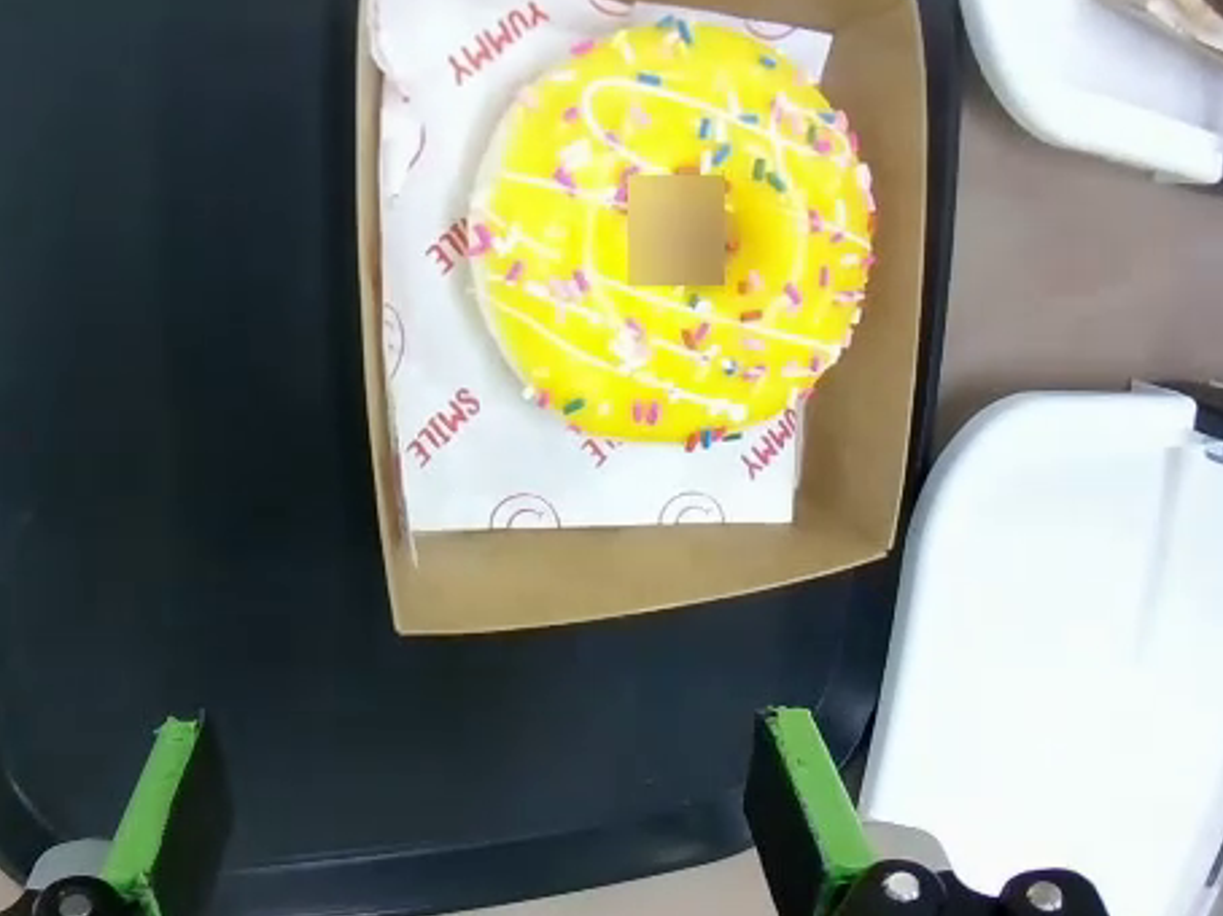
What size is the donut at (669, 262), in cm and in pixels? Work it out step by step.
Actual span: about 9.0 cm
Edge pixels: (645, 441), (695, 26)
Span in pixels = sqrt((695 - 645)^2 + (441 - 26)^2) = 418 px
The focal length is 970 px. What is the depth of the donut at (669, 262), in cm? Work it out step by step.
Distance from the camera = focal length * actual span / span in pixels = 970 * 9.0 / 418 = 20.9 cm
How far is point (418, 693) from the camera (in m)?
0.24
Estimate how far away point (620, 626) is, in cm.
25.9
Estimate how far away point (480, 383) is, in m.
0.23
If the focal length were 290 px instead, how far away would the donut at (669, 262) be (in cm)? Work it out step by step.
Distance from the camera = focal length * actual span / span in pixels = 290 * 9.0 / 418 = 6.2 cm
